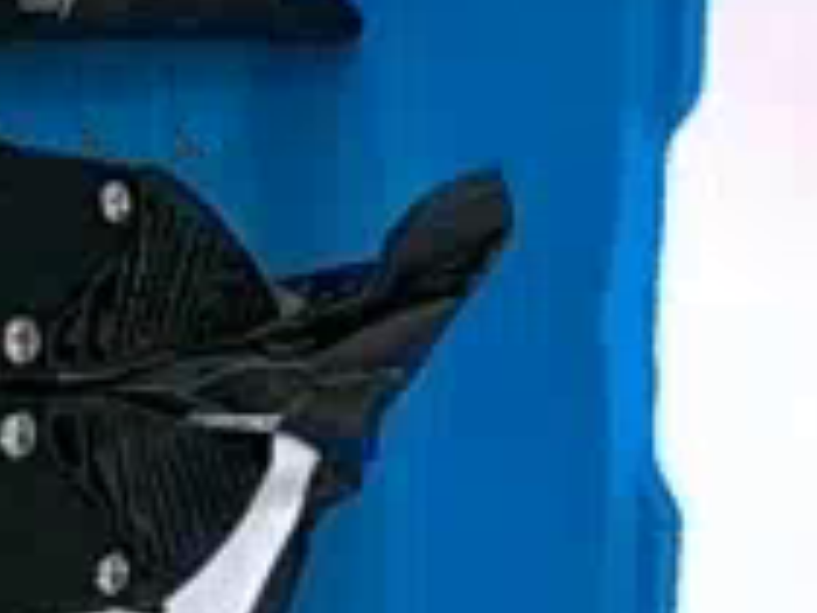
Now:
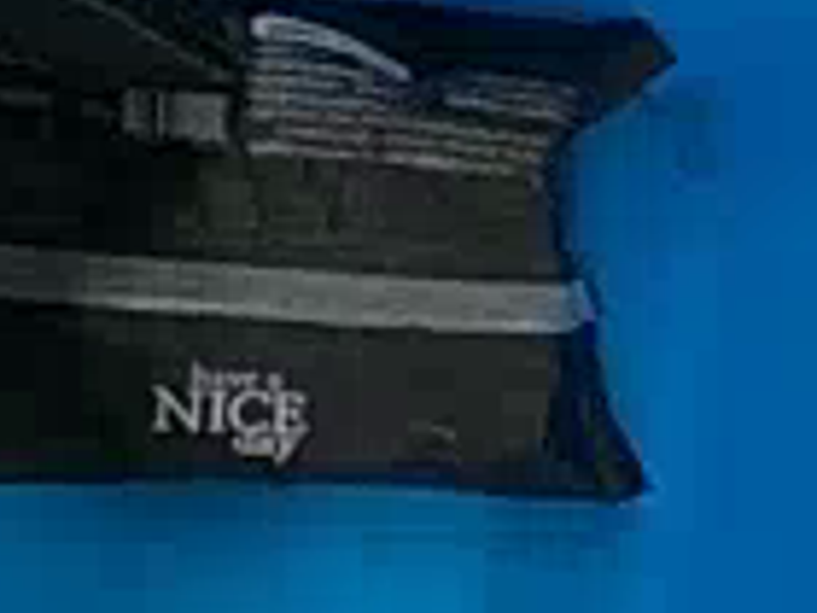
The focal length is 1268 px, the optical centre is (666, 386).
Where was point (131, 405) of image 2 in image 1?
out of view
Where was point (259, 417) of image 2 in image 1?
out of view
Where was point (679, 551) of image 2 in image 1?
[420, 93]
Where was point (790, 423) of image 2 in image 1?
out of view
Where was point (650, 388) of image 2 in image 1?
out of view
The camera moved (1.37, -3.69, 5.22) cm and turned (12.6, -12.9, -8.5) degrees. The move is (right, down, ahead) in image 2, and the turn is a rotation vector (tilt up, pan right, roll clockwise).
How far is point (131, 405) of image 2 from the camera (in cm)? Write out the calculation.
In image 1: out of view, so can't triangulate
Depth ~ 18.8 cm
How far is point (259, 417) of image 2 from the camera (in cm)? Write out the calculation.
In image 1: out of view, so can't triangulate
Depth ~ 19.6 cm
